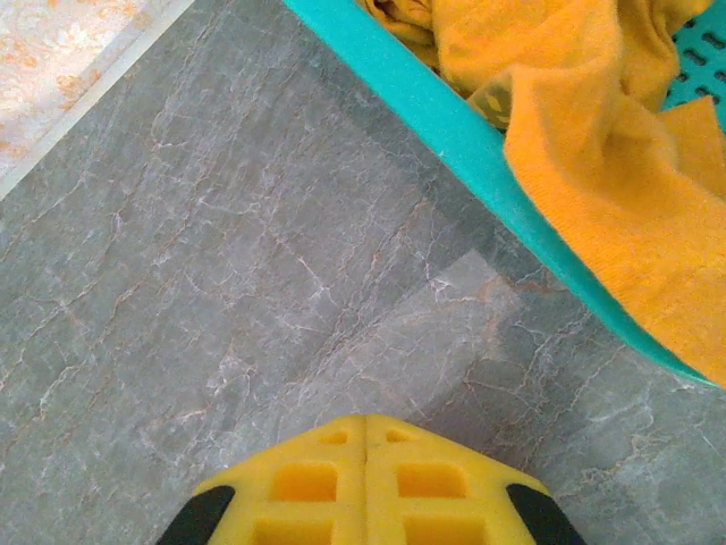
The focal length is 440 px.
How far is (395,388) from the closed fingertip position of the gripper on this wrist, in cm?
11.5

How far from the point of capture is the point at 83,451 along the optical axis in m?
0.26

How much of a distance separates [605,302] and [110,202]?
0.965 feet

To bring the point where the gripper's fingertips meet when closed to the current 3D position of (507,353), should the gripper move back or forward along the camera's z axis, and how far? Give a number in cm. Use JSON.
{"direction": "forward", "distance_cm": 9.9}

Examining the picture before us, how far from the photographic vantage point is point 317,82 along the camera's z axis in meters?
0.24

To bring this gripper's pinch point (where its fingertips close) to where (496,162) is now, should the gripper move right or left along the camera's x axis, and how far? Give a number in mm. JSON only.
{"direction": "right", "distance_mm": 30}

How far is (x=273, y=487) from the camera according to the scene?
0.07 meters

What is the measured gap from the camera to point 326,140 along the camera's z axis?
0.24 m

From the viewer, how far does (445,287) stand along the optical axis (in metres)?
0.20

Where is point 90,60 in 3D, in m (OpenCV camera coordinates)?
(-0.197, -0.148, 0.311)

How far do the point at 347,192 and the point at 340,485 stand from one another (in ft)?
0.59

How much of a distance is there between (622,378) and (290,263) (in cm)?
16.0

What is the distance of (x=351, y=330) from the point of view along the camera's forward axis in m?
0.22

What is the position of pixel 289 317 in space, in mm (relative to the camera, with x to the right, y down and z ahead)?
(-40, 25, 230)

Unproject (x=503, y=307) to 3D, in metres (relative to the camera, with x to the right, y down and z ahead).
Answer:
(0.060, 0.017, 0.195)

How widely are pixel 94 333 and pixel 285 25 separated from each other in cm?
22.0

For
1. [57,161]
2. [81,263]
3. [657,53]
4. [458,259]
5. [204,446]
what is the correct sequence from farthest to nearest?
[57,161]
[81,263]
[204,446]
[458,259]
[657,53]

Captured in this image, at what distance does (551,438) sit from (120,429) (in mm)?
234

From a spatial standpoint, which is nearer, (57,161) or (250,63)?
(250,63)

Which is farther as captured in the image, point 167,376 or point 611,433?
point 167,376

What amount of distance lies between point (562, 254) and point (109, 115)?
31.2 centimetres

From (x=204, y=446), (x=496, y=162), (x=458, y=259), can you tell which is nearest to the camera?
(x=496, y=162)

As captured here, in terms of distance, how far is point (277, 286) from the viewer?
0.23 metres

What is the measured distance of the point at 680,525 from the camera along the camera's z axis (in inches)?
6.44

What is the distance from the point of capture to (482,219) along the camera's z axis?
20.3 cm

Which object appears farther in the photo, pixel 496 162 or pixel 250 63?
pixel 250 63

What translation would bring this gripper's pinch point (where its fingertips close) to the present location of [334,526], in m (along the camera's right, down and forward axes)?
(-0.005, -0.002, -0.036)
